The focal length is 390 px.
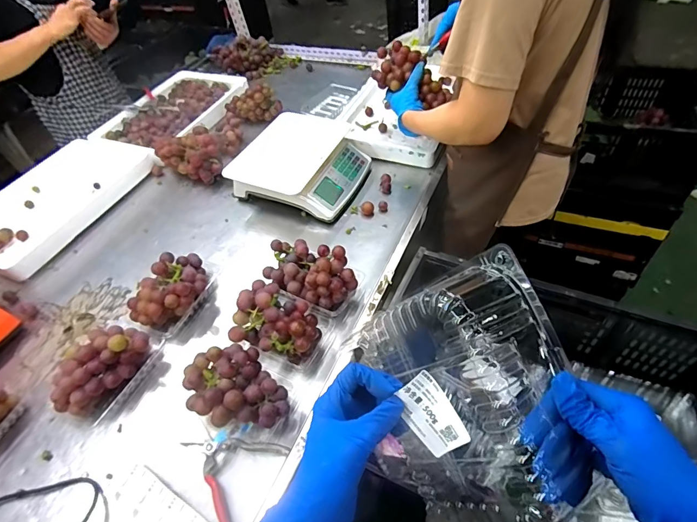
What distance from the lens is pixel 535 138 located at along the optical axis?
2.465 feet

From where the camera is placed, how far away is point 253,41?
1384 mm

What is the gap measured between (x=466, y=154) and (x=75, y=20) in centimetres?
106.1

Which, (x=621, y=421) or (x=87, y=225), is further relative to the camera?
(x=87, y=225)

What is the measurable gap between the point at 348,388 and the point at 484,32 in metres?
0.58

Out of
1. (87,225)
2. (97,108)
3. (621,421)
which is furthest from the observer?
(97,108)

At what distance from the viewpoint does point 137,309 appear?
70.3 cm

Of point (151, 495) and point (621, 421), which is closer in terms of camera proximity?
point (621, 421)

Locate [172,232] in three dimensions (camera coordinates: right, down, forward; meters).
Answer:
(-0.416, -0.066, 0.938)

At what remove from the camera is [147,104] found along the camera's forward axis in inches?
50.70

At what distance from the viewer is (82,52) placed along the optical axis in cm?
117.0

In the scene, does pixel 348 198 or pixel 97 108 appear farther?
pixel 97 108

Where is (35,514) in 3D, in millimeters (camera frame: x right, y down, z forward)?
(-449, 365, 551)

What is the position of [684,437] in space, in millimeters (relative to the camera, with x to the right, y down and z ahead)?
(584, 307, 644)

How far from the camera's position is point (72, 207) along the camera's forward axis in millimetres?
987

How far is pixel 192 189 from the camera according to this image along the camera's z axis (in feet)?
3.40

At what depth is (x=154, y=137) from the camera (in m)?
1.17

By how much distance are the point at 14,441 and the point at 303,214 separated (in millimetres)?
663

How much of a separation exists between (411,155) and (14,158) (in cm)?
220.4

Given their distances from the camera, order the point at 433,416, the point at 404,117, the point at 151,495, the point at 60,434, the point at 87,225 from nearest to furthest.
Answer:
the point at 433,416
the point at 151,495
the point at 60,434
the point at 404,117
the point at 87,225

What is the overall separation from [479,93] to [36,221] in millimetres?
1069

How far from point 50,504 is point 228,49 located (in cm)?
137.1

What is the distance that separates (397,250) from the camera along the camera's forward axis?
78.8 centimetres
